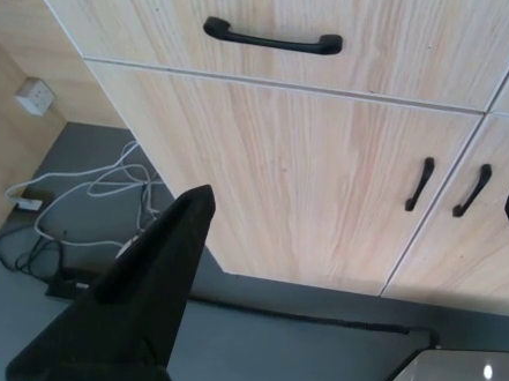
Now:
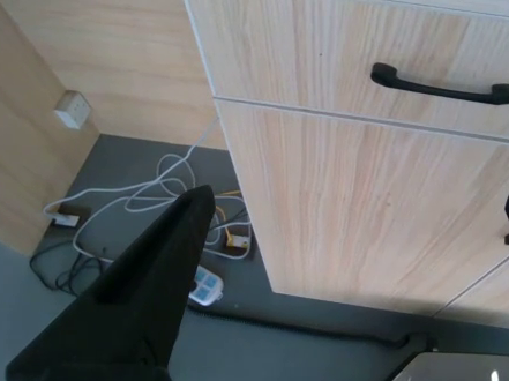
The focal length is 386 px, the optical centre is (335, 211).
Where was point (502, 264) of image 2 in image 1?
[417, 235]
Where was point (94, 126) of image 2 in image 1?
[59, 114]
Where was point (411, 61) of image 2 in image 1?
[238, 14]
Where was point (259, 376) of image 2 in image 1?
[207, 354]
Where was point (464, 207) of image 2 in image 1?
[354, 171]
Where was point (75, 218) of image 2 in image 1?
[38, 203]
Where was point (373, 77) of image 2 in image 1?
[207, 31]
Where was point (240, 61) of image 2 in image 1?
[90, 18]
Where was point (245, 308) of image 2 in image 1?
[198, 289]
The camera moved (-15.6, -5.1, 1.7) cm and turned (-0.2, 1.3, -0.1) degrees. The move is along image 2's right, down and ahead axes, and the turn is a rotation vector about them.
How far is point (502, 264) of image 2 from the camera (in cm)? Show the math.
In image 1: (417, 235)
Lens distortion: small
With the camera's turn undone = (417, 235) rotated by (0.2, -1.3, 0.1) degrees = (408, 234)
Shift in x = 408 - 502 = -94 px
Pixels from centre = 408 - 335 = 73 px
Depth = (focal length * move right - pixels from centre * move ahead) / shift = (386 * (-15.6) - 73 * 1.7) / (-94) = (-6021.6 - 124.1) / (-94) = -6145.7 / (-94) = 65.4 cm
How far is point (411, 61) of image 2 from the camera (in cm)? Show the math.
In image 1: (238, 14)
Lens distortion: small
With the camera's turn undone = (238, 14) rotated by (0.2, -1.3, 0.1) degrees = (229, 11)
Shift in x = 229 - 411 = -182 px
Pixels from centre = 229 - 335 = -106 px
Depth = (focal length * move right - pixels from centre * move ahead) / shift = (386 * (-15.6) - (-106) * 1.7) / (-182) = (-6021.6 - (-180.2)) / (-182) = -5841.4 / (-182) = 32.1 cm
